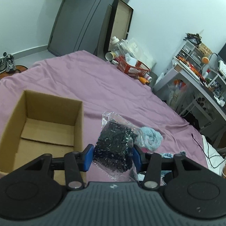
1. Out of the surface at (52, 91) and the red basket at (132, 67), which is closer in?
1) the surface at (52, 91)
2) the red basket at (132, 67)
1)
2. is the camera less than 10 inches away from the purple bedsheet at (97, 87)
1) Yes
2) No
2)
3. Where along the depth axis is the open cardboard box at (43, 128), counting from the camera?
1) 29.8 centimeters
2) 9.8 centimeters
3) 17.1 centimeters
1)
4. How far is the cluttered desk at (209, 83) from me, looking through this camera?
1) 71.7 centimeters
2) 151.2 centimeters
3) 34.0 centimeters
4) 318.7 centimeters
1)
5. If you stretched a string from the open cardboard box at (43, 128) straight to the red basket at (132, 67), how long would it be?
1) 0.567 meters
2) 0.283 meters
1)
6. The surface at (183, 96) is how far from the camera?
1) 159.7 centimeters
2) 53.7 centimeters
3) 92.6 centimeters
3)
